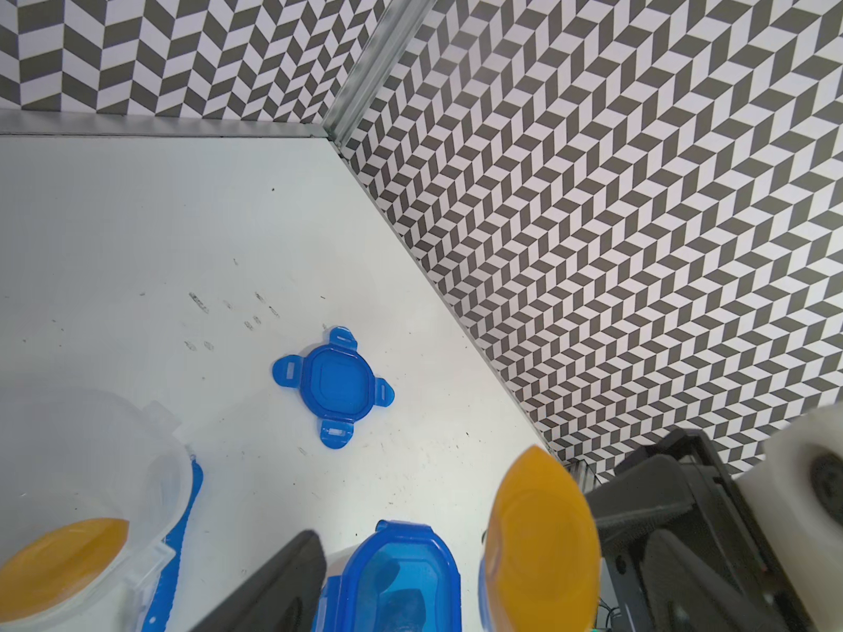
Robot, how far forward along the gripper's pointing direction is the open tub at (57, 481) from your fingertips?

About 10.0 centimetres.

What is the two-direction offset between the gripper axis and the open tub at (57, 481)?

Left: 26.0 centimetres and down: 8.7 centimetres.

